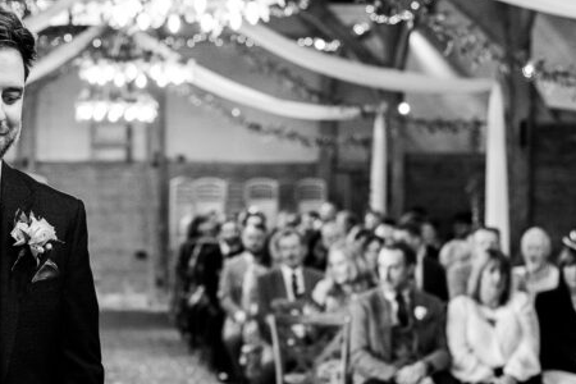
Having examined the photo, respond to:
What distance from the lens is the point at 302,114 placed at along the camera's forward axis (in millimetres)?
15088

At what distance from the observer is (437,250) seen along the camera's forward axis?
34.2ft

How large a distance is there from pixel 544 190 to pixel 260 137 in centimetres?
630

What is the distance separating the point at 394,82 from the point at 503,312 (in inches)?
183

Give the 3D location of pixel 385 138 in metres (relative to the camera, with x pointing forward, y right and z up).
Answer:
(14.82, 1.00, 0.54)

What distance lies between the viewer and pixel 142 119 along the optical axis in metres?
15.8

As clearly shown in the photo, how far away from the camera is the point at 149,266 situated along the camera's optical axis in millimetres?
19744

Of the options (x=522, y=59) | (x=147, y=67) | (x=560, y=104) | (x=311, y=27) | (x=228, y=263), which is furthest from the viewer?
(x=311, y=27)

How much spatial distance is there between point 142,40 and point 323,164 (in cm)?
720

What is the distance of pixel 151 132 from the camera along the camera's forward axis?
19747 millimetres

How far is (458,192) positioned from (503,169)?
741 centimetres

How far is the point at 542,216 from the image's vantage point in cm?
1408

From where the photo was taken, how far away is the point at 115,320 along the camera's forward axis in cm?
1690

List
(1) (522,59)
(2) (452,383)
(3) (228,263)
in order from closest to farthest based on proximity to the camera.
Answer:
(2) (452,383) < (1) (522,59) < (3) (228,263)

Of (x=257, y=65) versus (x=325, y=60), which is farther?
(x=257, y=65)

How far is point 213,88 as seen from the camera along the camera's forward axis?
48.7 ft

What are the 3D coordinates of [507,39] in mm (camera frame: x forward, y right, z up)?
(12215, 1839, 1278)

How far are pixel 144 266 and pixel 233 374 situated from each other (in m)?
9.72

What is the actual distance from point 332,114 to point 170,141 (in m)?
5.26

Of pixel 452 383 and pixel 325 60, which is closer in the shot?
pixel 452 383

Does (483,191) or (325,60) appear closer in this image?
(325,60)

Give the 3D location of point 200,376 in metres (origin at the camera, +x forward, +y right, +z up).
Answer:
(11.19, -0.69, -1.46)

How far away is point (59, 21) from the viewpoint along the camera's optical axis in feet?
49.8
